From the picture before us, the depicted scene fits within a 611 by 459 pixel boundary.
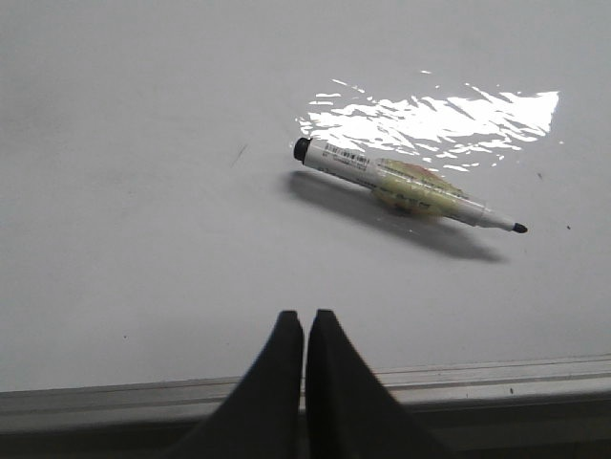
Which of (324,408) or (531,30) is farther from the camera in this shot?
(531,30)

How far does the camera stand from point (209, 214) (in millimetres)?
268

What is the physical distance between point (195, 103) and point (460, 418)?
0.756 feet

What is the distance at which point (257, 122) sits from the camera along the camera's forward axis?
0.949 feet

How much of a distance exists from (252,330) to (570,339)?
0.552 feet

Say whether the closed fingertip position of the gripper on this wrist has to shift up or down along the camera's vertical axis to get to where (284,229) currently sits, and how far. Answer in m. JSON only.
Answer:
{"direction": "up", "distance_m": 0.022}

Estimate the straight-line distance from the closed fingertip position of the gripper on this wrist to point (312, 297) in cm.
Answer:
13.9

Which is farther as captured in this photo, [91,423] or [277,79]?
[277,79]

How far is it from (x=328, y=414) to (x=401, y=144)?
0.760 ft

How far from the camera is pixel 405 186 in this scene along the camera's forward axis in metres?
0.25

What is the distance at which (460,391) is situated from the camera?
0.24 metres

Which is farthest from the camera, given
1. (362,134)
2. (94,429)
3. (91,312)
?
(362,134)

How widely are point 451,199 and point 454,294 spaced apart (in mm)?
52

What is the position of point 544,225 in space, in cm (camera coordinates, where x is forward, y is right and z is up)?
(27.3, 13.7, -0.8)

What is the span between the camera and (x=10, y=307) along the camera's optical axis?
0.25 metres

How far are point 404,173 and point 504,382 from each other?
11.8 cm

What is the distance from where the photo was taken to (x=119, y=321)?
0.25 metres

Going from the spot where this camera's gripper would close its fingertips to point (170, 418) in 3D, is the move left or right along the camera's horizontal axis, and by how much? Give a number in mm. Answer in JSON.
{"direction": "left", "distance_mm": 65}

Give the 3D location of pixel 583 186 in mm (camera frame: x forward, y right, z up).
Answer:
(281, 164, 14)

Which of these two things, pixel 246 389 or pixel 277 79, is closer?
pixel 246 389

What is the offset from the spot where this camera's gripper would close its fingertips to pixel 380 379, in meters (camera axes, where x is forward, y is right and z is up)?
(0.123, 0.038, -0.052)

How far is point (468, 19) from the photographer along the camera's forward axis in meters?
0.32

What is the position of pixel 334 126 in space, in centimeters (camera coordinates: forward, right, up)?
(29.0, 1.8, 5.2)

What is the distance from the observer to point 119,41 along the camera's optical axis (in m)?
0.31

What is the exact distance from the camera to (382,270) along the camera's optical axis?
260 mm

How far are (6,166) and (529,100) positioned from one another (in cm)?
31.8

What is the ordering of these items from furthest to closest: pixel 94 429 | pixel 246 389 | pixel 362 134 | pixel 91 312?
pixel 362 134 → pixel 91 312 → pixel 94 429 → pixel 246 389
